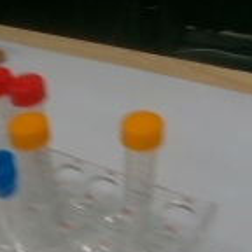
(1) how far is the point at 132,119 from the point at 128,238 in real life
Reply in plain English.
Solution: Roughly 2.3 inches.
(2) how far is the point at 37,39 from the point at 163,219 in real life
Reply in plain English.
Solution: Roughly 21.4 inches.
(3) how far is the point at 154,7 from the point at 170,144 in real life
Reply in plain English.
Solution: Roughly 56.8 inches.
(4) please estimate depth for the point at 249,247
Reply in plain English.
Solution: Maybe 10.6 inches.
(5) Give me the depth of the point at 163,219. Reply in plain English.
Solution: The camera is 7.8 inches from the point at 163,219.
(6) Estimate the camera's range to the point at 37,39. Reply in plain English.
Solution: It's 26.4 inches away.
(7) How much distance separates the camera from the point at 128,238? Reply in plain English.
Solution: Maybe 7.4 inches.
